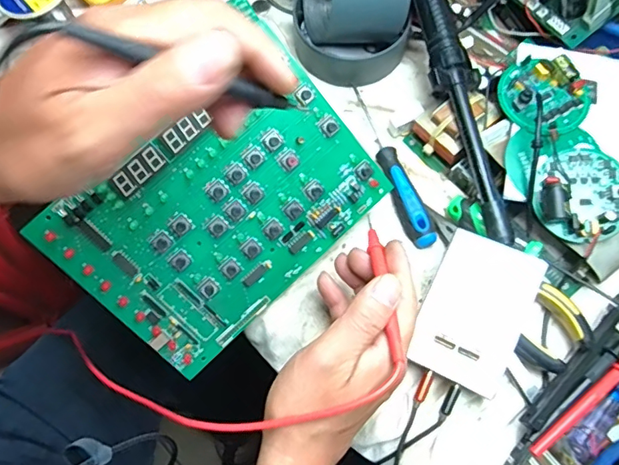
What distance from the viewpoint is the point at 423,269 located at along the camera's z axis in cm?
40.5

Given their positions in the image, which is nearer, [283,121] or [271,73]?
[271,73]

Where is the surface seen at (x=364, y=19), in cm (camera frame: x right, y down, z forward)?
(4.6, -17.9, 42.6)

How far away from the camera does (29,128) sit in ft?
0.616

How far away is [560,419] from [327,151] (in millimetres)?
252

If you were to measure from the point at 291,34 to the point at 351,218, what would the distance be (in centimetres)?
21.4

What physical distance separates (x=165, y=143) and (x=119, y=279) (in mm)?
102

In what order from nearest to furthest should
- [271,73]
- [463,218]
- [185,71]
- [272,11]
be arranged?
1. [185,71]
2. [271,73]
3. [463,218]
4. [272,11]

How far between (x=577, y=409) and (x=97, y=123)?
1.164 ft

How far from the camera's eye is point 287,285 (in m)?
0.395

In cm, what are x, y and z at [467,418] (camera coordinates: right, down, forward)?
(11.2, 13.2, 36.0)

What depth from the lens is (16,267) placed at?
0.723 meters

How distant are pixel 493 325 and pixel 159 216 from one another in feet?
0.813

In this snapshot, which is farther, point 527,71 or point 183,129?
point 527,71

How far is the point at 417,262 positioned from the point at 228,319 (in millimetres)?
156

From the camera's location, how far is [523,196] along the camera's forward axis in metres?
0.391

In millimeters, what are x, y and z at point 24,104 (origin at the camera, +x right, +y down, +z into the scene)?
(-105, -47, 186)

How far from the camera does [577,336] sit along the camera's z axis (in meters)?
0.362

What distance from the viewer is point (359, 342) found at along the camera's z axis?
0.287m

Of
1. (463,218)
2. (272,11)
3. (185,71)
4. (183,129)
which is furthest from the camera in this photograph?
(272,11)

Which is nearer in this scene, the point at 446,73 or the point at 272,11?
the point at 446,73

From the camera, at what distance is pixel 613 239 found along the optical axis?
1.235 ft

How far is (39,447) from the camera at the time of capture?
46.9 centimetres
